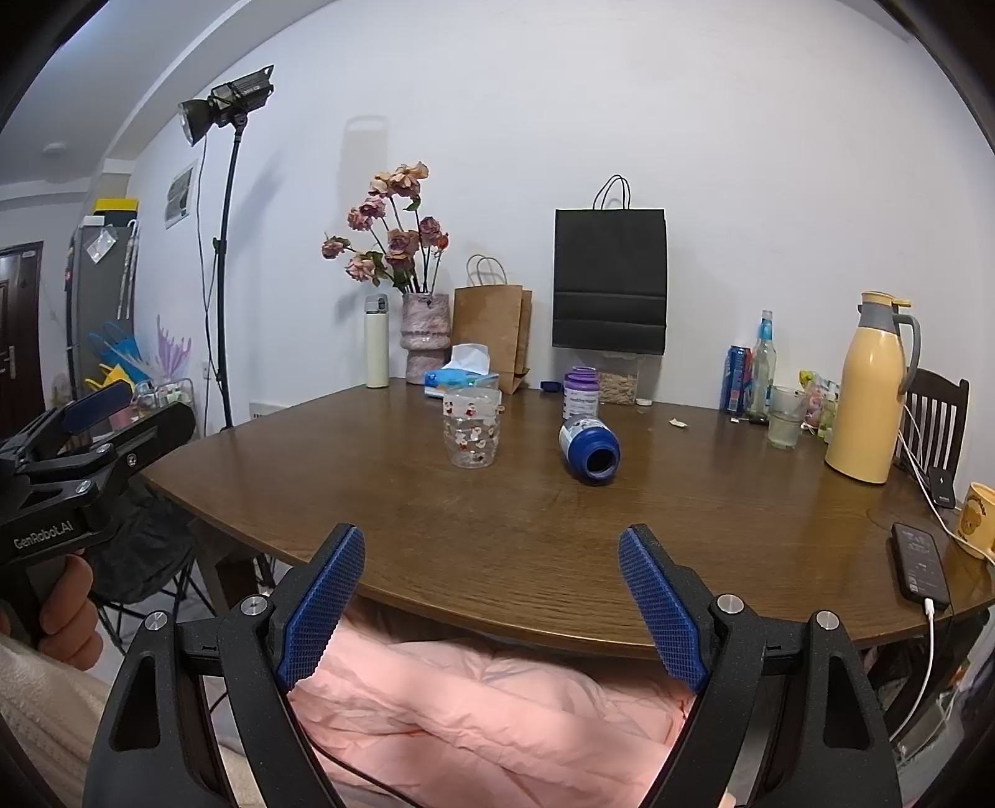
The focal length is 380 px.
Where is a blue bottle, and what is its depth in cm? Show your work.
Pixel: (589, 444)
Edges: (567, 460), (615, 436)
Apparent size = √((615 − 567)² + (460 − 436)²) = 54 px
Physical size ≈ 6.1 cm
Depth = focal length × physical size / apparent size = 380 × 6.1 / 54 = 42.9 cm
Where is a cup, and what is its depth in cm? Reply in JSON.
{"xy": [789, 402], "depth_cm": 53.5}
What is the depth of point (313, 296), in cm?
114.6
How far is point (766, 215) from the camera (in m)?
0.678
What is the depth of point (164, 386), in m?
1.388
